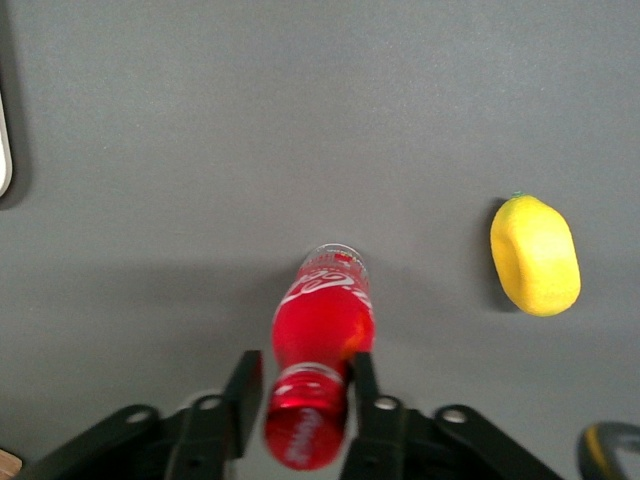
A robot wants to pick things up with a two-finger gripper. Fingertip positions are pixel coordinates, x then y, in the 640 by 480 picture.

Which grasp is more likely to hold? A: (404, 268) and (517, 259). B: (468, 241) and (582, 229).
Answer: B

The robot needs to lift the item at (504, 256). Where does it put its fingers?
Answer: [[487, 292], [568, 209]]

